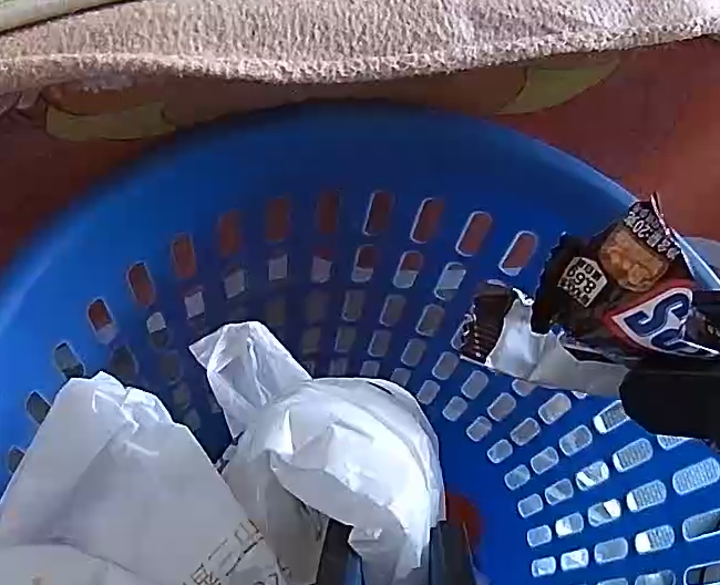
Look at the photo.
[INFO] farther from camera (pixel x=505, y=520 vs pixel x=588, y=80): pixel x=505, y=520
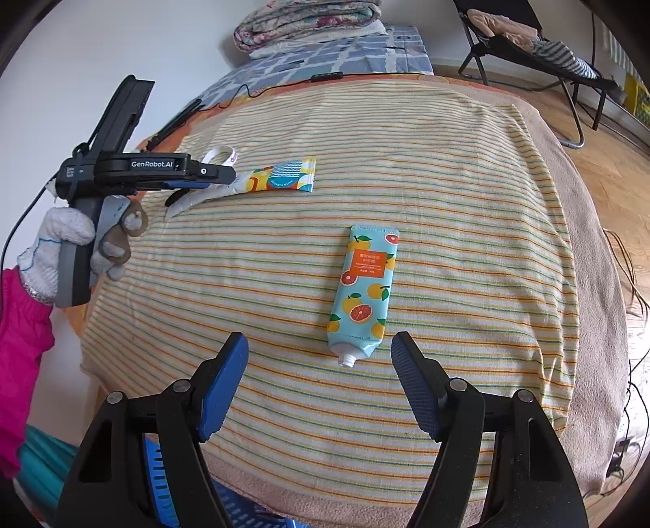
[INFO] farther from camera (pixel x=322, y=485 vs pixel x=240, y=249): pixel x=240, y=249
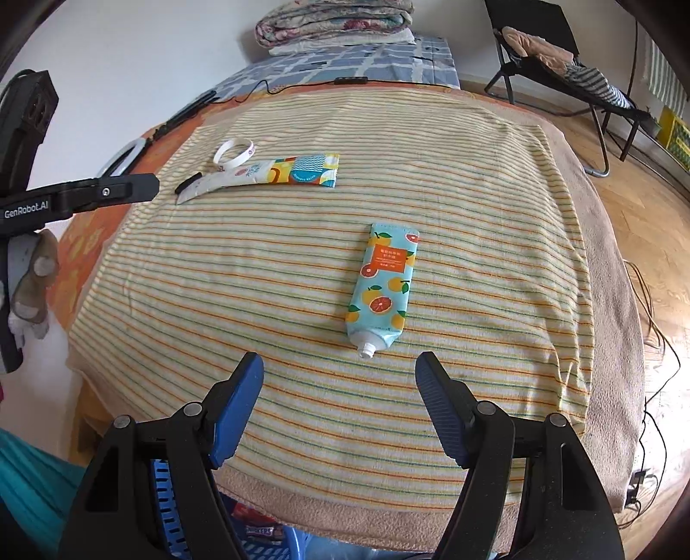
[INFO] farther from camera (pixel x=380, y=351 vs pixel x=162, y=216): pixel x=162, y=216
